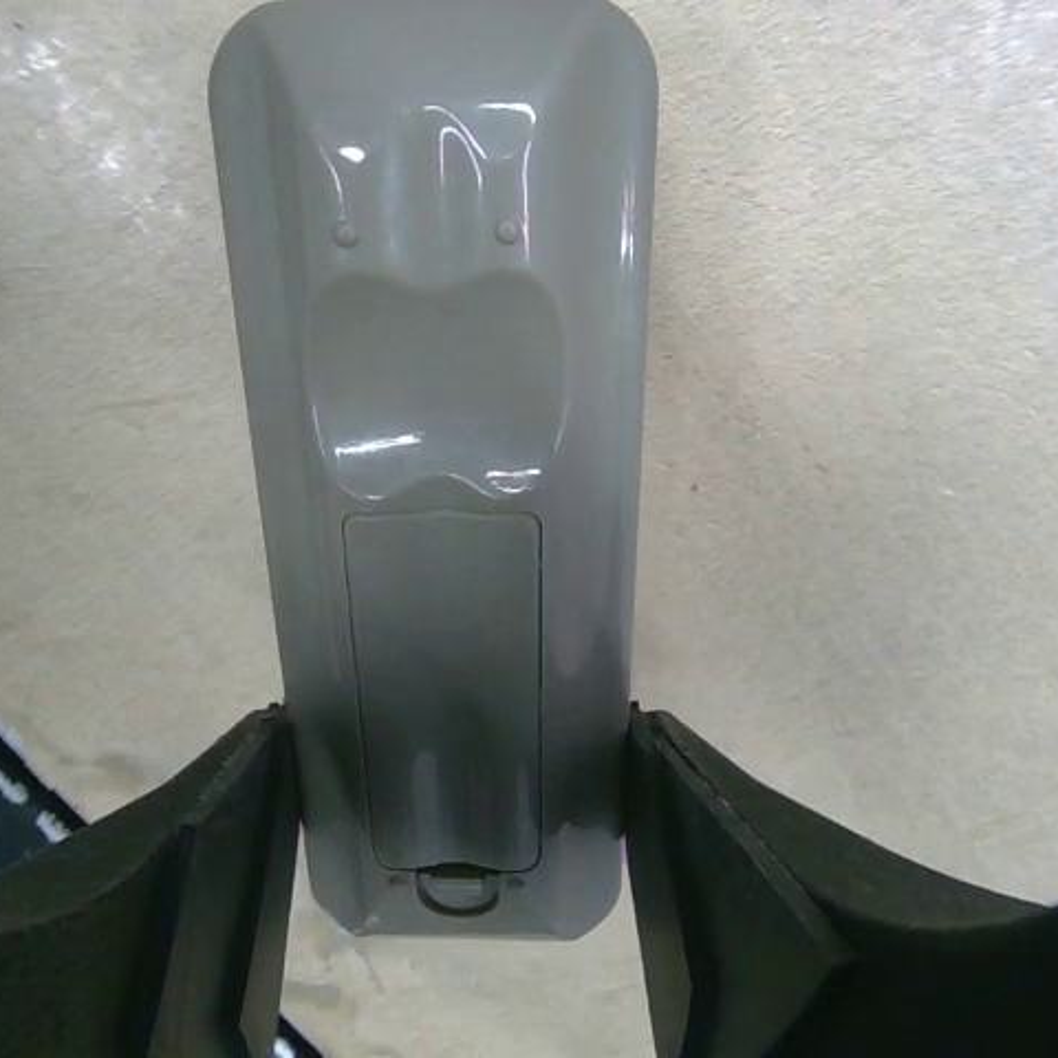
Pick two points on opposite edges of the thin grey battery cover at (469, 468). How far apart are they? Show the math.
True size: about 4.6 cm
Endpoints: (256, 468), (638, 468)
Size in the image = 638 - 256 = 382 px
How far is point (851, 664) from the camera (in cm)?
16.3
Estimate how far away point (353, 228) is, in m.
0.103
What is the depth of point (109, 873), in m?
0.080
